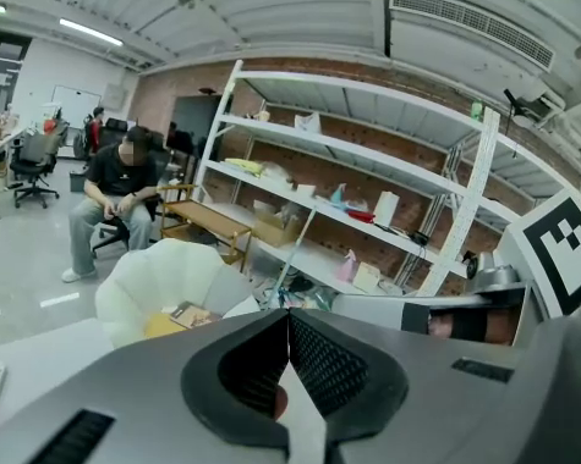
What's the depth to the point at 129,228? about 112 centimeters
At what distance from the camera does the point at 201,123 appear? about 174 centimeters
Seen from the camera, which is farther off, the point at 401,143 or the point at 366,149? the point at 401,143
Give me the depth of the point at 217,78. about 216 centimeters
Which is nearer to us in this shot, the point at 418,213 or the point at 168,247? the point at 168,247
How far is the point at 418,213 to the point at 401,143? about 68 centimeters
